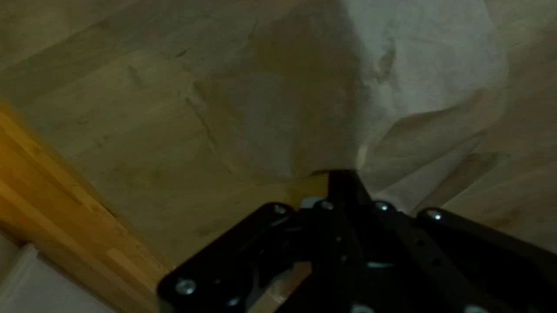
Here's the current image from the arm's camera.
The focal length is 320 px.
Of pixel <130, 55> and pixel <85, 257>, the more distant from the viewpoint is pixel <85, 257>.
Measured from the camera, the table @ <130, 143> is 24.3 cm away.
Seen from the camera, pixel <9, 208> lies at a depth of 98.9 cm.
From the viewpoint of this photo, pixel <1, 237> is 102.4 cm away.
